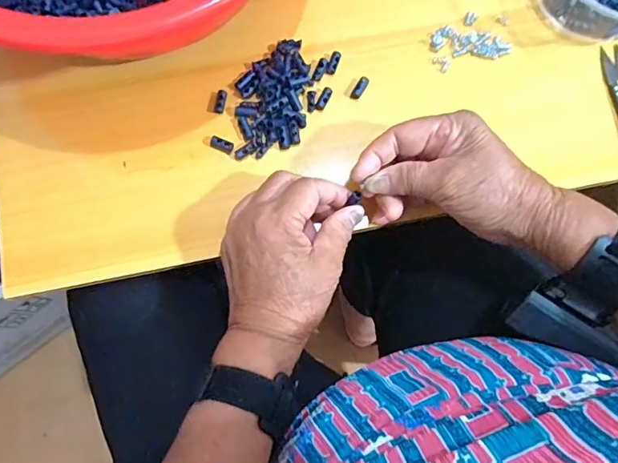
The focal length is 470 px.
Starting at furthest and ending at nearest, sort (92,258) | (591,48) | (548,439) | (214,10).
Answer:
(591,48), (92,258), (214,10), (548,439)

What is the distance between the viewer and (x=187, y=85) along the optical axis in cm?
38.2

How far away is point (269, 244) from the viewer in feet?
0.98

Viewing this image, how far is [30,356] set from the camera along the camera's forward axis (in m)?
0.79

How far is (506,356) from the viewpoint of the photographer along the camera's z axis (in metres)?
0.29

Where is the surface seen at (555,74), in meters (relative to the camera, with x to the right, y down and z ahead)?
(0.208, -0.133, 0.412)

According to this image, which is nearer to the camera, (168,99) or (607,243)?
(607,243)

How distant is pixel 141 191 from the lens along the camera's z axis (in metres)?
0.36

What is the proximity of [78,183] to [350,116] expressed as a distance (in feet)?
0.74

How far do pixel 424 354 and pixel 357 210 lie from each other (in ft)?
0.36

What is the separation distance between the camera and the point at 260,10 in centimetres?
39.8

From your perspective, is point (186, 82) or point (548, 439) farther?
point (186, 82)

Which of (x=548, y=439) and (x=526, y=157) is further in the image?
(x=526, y=157)

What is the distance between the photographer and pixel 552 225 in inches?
11.73

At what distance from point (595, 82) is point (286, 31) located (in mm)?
264

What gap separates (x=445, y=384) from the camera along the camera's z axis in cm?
27.3

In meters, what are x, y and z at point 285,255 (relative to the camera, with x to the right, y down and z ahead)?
(-0.015, 0.016, 0.298)

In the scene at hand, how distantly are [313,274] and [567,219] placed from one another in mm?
159

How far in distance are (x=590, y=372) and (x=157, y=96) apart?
358 millimetres

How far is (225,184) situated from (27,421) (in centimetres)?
70.9

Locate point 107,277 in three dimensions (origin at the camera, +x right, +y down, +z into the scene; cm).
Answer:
(-15.7, 3.6, 35.0)

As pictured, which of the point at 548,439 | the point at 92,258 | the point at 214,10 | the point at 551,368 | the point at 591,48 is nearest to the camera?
the point at 548,439

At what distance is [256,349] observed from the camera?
0.949 feet
